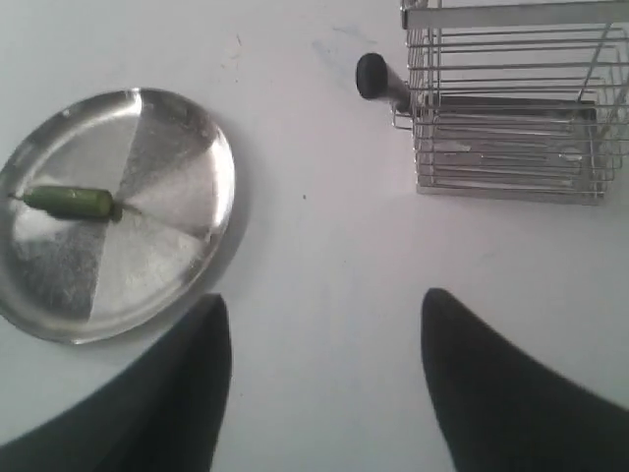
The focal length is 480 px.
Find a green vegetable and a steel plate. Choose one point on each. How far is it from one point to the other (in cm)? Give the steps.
Green vegetable: at (69, 202), depth ~ 47.3 cm
Steel plate: at (188, 188), depth ~ 47.4 cm
Difference in the image plane ~ 11.5 cm
Depth difference = 47.4 - 47.3 = 0.1 cm
Straight-line distance = sqrt(difference in the image plane**2 + depth difference**2) = sqrt(11.5**2 + 0.1**2) = 11.5 cm
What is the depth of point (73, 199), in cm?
47.3
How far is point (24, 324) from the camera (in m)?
0.434
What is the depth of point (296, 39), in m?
0.549
